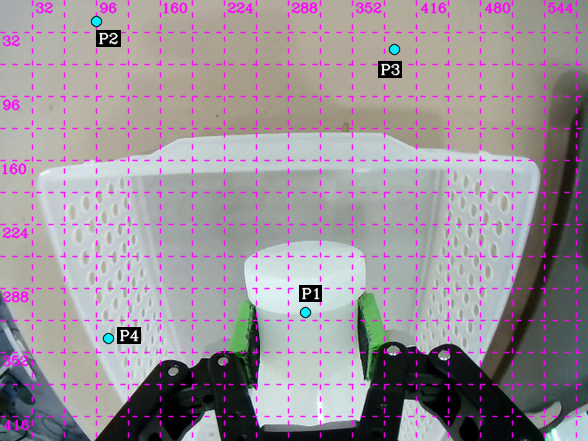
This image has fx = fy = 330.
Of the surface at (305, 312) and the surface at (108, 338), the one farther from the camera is the surface at (108, 338).
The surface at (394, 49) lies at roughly 15.8 cm from the camera.
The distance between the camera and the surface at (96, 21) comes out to 14.6 cm.
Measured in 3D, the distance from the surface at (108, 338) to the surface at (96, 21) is 18.3 cm.
